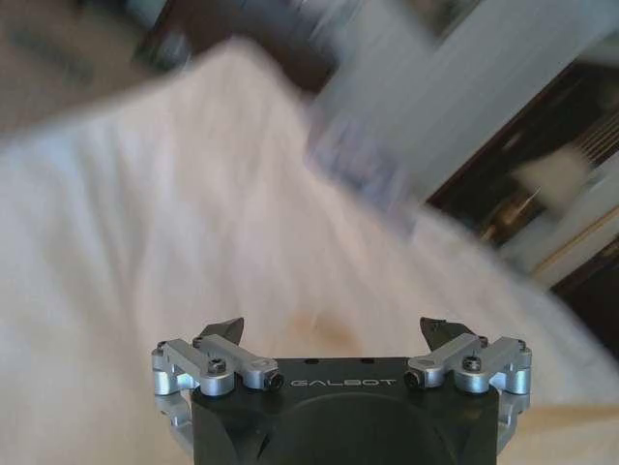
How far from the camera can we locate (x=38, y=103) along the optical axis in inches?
58.20

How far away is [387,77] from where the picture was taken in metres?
3.25

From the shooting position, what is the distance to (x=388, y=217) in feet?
3.32

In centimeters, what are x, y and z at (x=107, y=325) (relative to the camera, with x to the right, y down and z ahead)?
(-13.5, 5.8, 25.0)

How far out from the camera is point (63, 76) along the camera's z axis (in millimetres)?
1731

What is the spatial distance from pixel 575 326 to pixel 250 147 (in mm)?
1700

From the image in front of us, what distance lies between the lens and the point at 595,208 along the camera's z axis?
7.495ft

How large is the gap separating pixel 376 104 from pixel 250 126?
2855 mm

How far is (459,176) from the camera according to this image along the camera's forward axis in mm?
3611

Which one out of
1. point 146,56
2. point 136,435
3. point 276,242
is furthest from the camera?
point 146,56

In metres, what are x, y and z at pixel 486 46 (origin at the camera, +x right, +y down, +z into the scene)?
(1.456, -1.597, 3.156)

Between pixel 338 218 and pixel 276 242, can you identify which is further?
pixel 338 218

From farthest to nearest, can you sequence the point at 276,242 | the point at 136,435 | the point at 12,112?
the point at 12,112 → the point at 276,242 → the point at 136,435

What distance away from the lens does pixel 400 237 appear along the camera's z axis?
3.106ft

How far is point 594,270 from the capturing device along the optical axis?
6.663ft

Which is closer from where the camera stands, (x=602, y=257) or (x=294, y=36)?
(x=602, y=257)

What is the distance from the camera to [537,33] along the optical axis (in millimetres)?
3125

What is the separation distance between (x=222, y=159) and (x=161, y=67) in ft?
7.49

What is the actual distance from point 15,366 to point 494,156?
3.85 meters

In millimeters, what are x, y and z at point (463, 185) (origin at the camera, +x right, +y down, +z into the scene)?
(1439, -495, 3618)

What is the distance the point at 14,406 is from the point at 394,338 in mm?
438

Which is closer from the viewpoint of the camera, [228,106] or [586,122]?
[228,106]

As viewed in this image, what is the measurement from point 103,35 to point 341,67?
5.805ft
